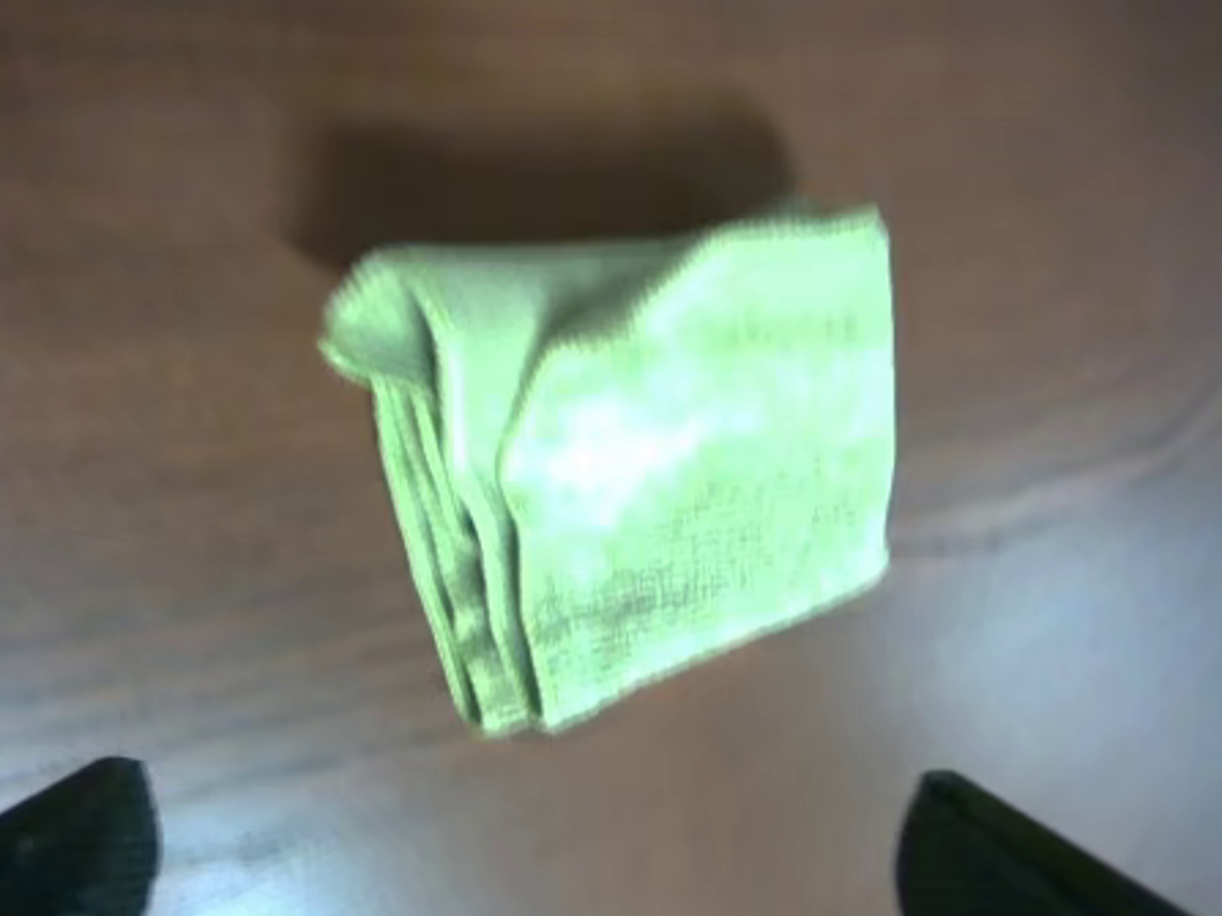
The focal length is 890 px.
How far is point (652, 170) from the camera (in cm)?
25.9
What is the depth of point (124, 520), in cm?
20.8
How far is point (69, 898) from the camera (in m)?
0.079
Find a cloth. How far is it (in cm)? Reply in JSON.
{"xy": [632, 386], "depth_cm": 20.9}
